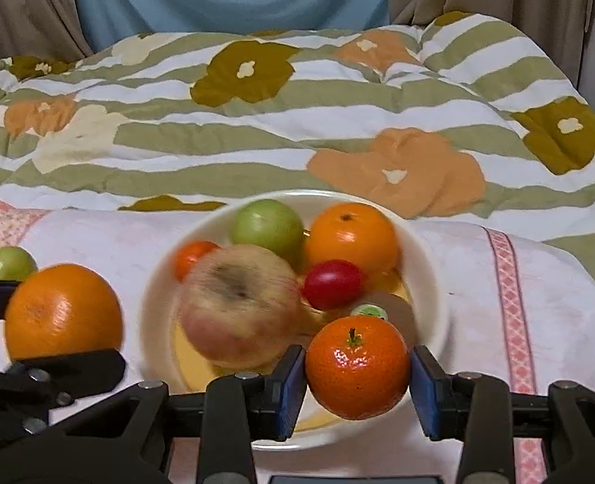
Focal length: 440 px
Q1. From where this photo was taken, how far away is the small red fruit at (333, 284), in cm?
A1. 25.3

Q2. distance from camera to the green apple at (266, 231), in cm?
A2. 30.0

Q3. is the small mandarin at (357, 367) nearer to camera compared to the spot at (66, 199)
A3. Yes.

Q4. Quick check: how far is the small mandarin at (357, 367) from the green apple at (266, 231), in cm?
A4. 18.4

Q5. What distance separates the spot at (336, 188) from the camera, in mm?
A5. 681

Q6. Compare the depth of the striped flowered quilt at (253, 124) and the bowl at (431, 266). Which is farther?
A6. striped flowered quilt

